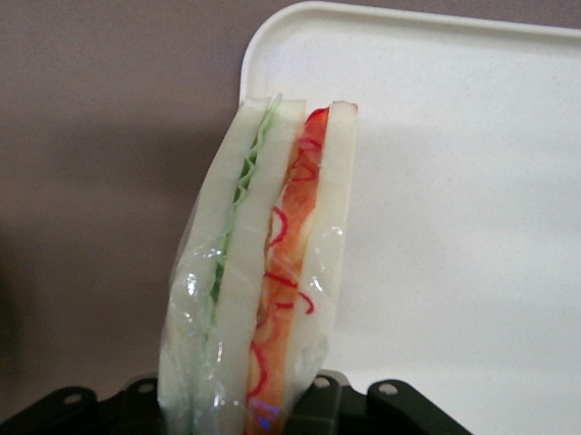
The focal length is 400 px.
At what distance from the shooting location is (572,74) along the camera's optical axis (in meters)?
0.20

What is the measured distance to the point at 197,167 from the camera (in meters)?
0.22

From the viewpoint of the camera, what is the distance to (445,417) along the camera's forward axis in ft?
0.33

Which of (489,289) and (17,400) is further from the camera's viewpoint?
(17,400)

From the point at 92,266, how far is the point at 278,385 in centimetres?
18.2

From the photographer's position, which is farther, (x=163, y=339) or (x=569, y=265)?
(x=569, y=265)

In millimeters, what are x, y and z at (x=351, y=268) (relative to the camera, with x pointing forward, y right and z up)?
(229, 35, -30)

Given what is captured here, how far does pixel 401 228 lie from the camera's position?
0.724 ft

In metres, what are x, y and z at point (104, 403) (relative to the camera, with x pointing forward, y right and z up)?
(0.108, -0.052, -0.052)

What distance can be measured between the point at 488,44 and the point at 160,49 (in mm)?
166

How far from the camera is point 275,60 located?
0.20m

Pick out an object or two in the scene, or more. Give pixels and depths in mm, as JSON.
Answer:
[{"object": "tray", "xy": [453, 182], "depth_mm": 212}, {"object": "sandwich", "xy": [270, 274], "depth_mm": 127}]

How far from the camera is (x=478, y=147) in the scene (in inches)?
8.13

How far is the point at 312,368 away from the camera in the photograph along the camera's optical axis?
0.388 feet

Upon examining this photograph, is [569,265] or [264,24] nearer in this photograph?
[264,24]

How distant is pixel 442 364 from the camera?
24.0 centimetres

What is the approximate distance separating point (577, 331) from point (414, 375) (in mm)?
98

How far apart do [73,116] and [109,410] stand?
0.17 meters
